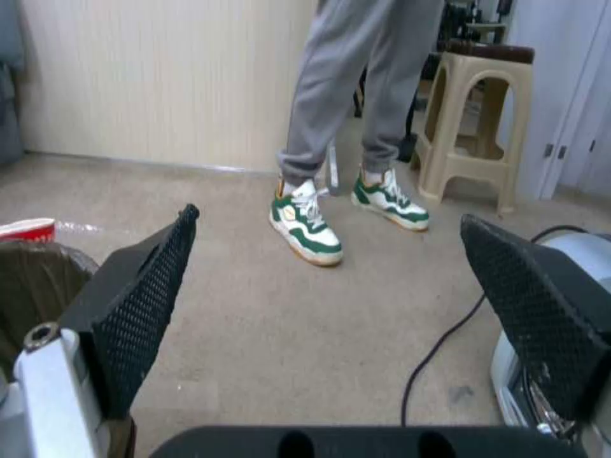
Operator: What's the z-distance of the spot at (363, 44) from the camera (mm)?
Robot: 759 millimetres
Operator: Say the depth of the spot at (237, 289). Report lengths in mm.
Robot: 743 millimetres
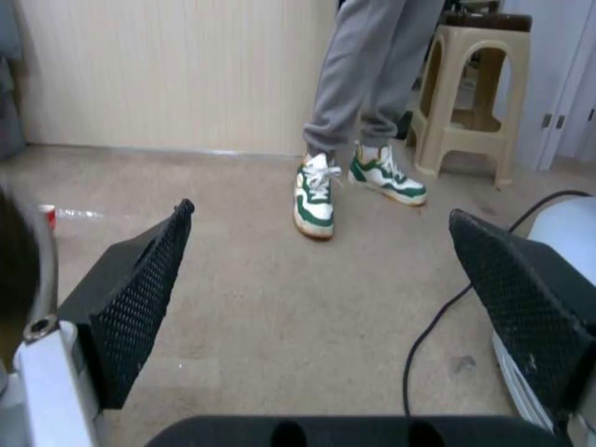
Operator: What's the z-distance of the spot at (401, 364) from the camera (mm)?
Robot: 551 millimetres
Operator: Say the depth of the spot at (451, 288). Report lengths in mm.
Robot: 717 millimetres
